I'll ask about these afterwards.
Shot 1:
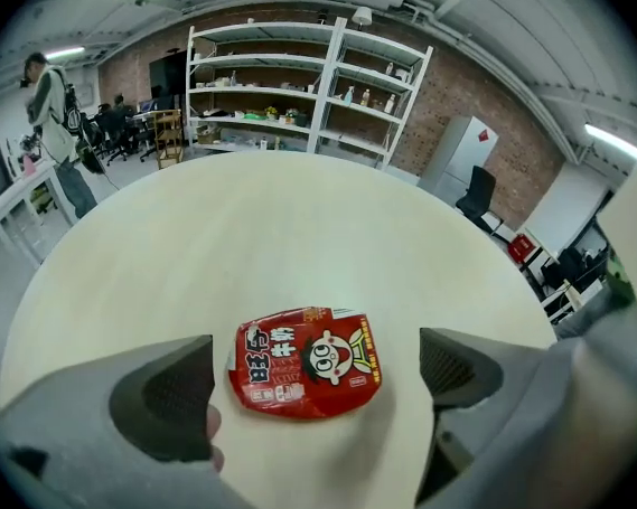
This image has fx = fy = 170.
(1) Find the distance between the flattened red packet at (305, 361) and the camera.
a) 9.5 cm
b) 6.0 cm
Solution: a) 9.5 cm
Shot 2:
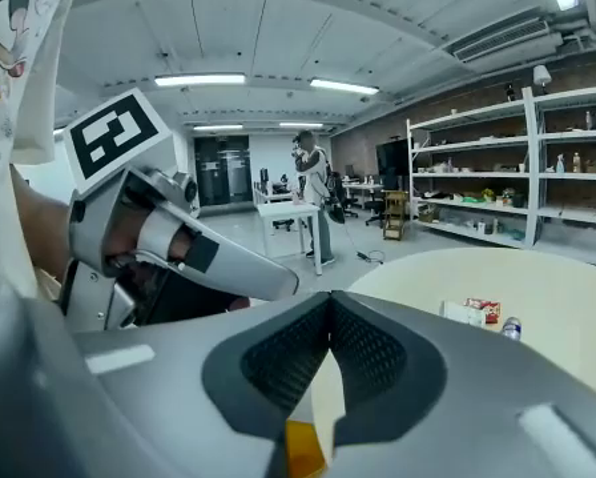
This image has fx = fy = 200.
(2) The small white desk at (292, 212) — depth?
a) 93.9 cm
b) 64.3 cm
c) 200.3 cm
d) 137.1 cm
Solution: c) 200.3 cm
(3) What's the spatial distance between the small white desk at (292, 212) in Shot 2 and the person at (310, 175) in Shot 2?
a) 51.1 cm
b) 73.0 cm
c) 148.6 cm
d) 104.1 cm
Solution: a) 51.1 cm
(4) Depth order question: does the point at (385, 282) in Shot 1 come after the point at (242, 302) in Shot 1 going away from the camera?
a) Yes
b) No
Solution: a) Yes
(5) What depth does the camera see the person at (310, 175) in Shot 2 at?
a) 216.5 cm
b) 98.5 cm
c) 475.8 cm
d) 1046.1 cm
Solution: a) 216.5 cm
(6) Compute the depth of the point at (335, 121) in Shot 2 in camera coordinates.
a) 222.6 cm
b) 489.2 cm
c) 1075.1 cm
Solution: b) 489.2 cm
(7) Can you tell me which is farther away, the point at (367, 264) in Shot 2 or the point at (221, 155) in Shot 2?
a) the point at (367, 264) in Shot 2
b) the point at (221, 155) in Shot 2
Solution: b) the point at (221, 155) in Shot 2
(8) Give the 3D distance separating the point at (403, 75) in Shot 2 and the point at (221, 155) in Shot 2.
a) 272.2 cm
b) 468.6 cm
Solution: b) 468.6 cm
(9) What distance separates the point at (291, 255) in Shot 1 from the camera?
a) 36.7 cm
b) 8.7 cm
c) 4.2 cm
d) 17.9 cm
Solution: d) 17.9 cm
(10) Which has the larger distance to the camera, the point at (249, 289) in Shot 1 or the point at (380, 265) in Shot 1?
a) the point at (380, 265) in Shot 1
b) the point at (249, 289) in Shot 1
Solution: a) the point at (380, 265) in Shot 1
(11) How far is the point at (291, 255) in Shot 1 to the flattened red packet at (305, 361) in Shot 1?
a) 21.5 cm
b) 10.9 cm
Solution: b) 10.9 cm
